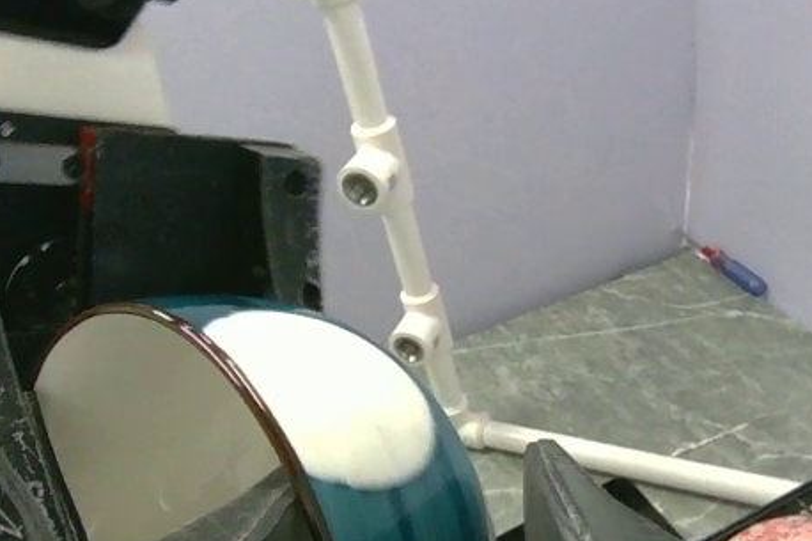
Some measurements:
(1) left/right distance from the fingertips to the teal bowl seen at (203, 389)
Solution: Left by 47 mm
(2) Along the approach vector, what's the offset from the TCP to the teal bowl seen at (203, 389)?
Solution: Roughly 12 mm
